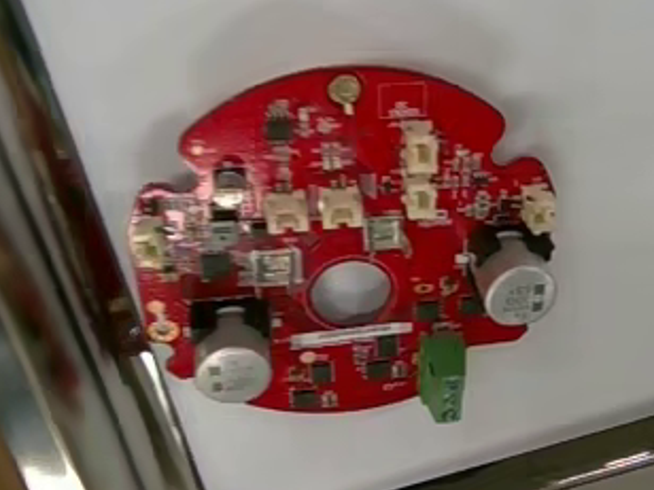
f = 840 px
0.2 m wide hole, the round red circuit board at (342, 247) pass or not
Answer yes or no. yes
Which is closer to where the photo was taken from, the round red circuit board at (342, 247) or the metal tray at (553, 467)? the round red circuit board
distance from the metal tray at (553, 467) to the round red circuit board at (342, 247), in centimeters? 9.4 cm
